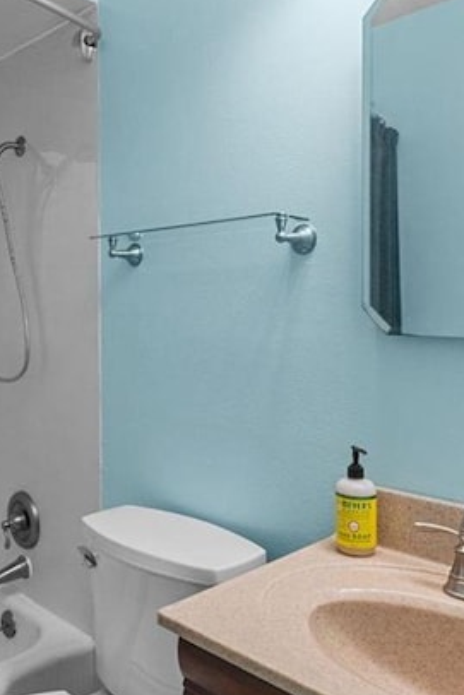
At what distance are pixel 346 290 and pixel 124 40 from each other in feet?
3.07

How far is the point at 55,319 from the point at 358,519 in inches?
44.6

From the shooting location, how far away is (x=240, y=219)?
58.5 inches

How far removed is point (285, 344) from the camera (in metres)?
1.43

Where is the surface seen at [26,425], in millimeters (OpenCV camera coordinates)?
(-672, 249, 2144)

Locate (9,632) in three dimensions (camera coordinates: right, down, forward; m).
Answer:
(-0.68, 0.86, 2.03)

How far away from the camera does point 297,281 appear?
4.61ft

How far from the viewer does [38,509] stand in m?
2.09

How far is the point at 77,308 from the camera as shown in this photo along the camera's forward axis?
6.29ft

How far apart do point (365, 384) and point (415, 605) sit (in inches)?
15.5

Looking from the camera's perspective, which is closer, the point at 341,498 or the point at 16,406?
the point at 341,498

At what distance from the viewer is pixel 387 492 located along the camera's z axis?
1.28m

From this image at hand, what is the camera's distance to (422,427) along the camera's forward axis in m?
1.25

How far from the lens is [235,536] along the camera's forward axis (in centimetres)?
147

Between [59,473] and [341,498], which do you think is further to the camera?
[59,473]

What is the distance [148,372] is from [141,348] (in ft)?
0.21

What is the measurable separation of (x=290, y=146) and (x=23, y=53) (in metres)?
1.15

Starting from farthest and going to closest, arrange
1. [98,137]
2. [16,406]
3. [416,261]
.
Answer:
[16,406]
[98,137]
[416,261]

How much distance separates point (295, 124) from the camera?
4.57 ft

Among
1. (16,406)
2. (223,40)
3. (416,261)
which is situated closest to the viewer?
(416,261)

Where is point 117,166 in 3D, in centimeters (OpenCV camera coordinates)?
(-31, -48, 176)

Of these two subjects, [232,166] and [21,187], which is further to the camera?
[21,187]

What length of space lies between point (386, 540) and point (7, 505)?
1.39m
